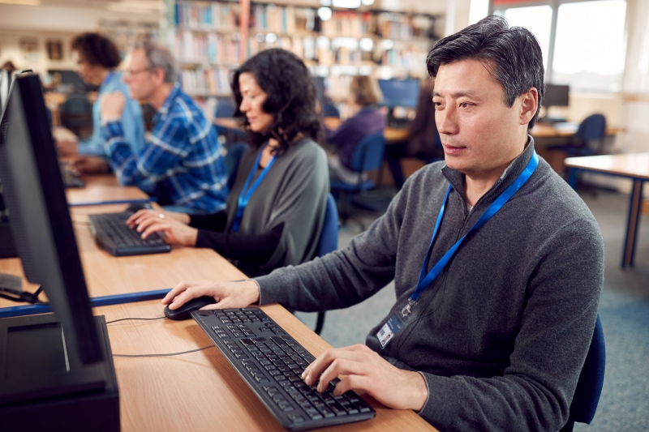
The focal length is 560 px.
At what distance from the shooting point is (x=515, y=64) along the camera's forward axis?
0.99 metres

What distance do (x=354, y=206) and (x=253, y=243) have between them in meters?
3.85

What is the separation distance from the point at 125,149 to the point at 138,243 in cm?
114

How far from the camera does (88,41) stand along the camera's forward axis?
146 inches

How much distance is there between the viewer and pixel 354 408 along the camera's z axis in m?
0.79

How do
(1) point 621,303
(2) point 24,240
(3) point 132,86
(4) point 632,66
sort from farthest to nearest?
(4) point 632,66, (1) point 621,303, (3) point 132,86, (2) point 24,240

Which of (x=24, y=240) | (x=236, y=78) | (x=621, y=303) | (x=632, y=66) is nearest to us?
(x=24, y=240)

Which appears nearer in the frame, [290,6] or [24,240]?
[24,240]

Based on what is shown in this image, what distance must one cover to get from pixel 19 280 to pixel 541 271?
3.70ft

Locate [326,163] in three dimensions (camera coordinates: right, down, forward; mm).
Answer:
(7, -175, 1856)

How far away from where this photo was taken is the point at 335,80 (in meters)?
7.27

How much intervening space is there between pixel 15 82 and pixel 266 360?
0.54m

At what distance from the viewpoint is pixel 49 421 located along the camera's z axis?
0.67 meters

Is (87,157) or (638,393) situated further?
(87,157)

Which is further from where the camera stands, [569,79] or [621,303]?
[569,79]

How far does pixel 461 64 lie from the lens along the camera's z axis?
101cm

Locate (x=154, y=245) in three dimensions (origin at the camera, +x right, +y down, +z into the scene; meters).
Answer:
(-0.49, 0.09, 1.62)

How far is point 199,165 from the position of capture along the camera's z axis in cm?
250

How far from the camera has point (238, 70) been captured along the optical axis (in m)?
2.02

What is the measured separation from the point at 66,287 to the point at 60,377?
0.19 metres

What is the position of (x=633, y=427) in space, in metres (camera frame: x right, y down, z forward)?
(1.11, 0.76, 2.01)

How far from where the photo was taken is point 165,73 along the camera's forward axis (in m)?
2.67

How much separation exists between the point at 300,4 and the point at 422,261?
21.3ft
